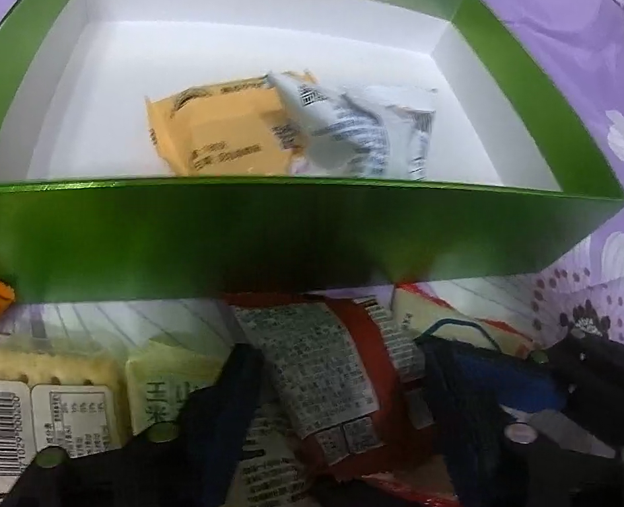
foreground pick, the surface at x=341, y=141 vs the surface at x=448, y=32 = the surface at x=341, y=141
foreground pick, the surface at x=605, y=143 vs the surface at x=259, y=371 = the surface at x=259, y=371
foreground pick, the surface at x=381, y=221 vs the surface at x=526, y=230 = the surface at x=381, y=221
